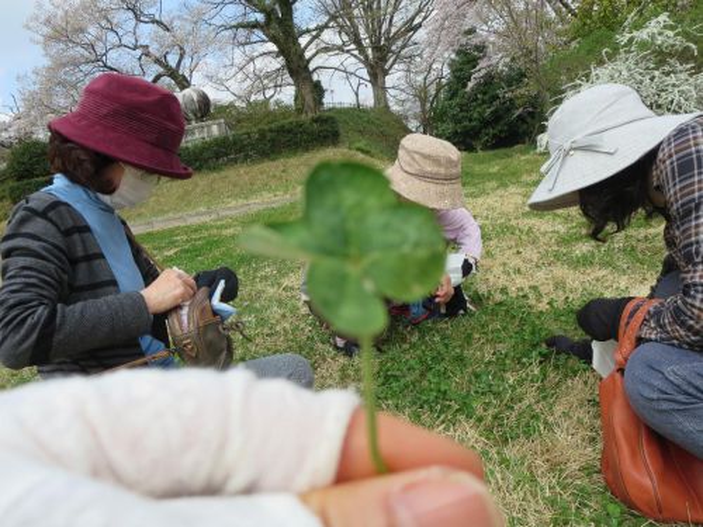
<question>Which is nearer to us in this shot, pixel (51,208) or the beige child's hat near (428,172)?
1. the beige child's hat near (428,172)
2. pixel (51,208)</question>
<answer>2</answer>
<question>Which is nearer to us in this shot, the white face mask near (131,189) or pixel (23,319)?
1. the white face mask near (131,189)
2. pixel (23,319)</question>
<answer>2</answer>
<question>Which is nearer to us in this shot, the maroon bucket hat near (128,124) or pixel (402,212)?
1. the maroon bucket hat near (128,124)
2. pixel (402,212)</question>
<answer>2</answer>
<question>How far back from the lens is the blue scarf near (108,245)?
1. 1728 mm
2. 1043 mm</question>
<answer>1</answer>
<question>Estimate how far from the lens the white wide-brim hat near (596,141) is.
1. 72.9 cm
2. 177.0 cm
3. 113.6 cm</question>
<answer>2</answer>
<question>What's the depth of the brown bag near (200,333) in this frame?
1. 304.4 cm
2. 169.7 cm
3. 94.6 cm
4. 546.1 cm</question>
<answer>2</answer>
